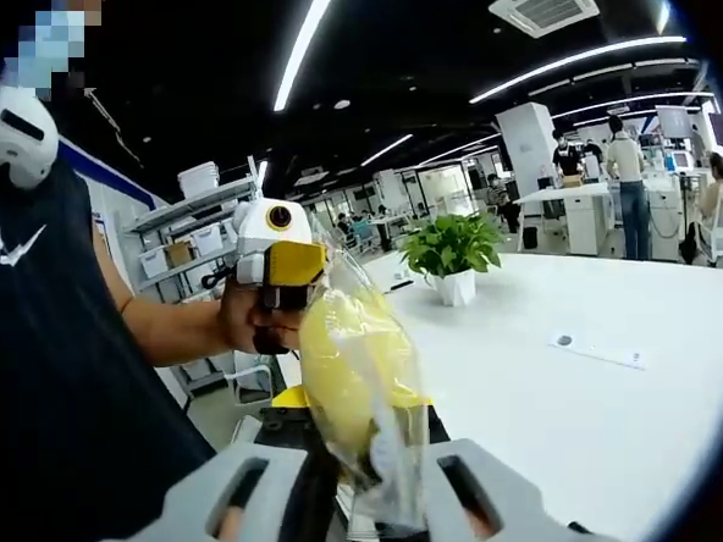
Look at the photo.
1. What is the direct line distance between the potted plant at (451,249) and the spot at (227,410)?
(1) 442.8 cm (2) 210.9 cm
2
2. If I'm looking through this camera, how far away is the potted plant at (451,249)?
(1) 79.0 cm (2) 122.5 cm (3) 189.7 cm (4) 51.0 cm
1
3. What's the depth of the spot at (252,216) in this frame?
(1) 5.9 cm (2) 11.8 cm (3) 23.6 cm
3
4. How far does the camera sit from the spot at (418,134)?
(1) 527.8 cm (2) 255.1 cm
1
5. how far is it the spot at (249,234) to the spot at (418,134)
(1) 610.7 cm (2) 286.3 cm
1
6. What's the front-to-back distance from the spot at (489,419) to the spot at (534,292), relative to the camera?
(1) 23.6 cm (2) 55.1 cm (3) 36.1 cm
3
